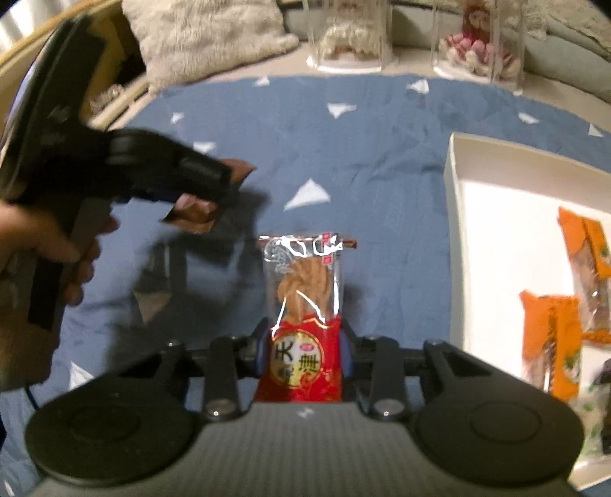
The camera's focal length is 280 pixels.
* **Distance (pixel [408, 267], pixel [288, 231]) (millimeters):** 108
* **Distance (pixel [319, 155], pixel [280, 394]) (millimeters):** 257
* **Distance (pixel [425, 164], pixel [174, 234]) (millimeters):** 264
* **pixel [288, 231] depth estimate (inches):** 9.9
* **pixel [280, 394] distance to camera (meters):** 0.108
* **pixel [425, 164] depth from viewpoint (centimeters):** 26.0
